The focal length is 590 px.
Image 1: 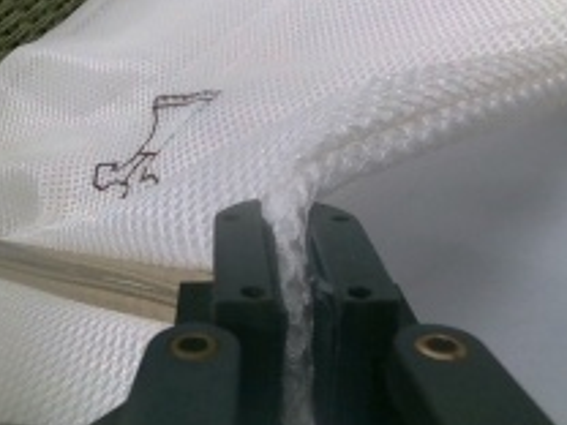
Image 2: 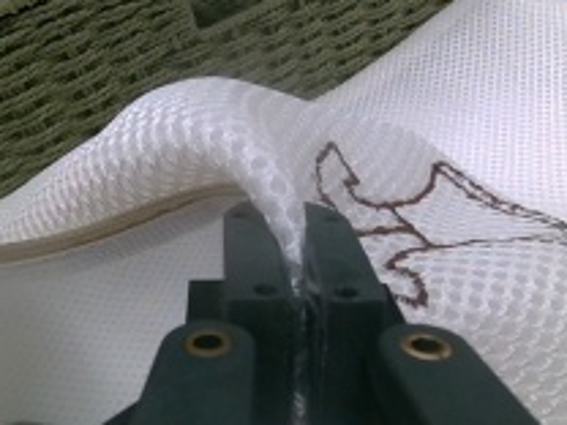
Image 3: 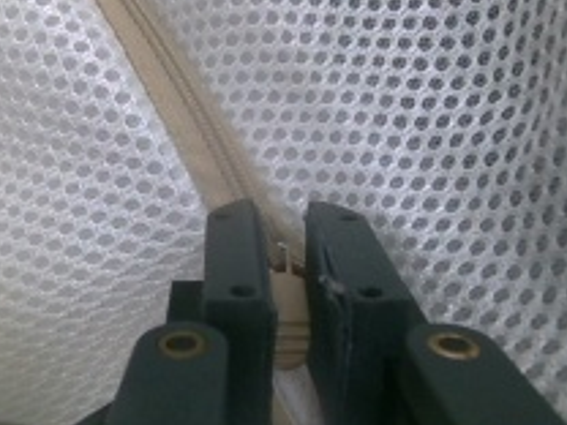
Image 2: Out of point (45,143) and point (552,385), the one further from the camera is point (45,143).
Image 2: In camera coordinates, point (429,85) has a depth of 34 cm.
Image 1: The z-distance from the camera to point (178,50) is 34 cm.
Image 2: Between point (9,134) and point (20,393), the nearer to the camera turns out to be point (20,393).
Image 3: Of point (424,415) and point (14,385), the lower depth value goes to point (424,415).
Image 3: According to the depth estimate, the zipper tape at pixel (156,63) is 12 cm from the camera.
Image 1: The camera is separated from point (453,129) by 17 cm.
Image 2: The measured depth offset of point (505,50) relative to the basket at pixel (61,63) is 9 cm.
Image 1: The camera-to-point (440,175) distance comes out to 24 cm.
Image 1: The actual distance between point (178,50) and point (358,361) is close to 29 cm.
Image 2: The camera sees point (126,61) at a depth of 27 cm.
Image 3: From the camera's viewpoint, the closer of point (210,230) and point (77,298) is point (210,230).
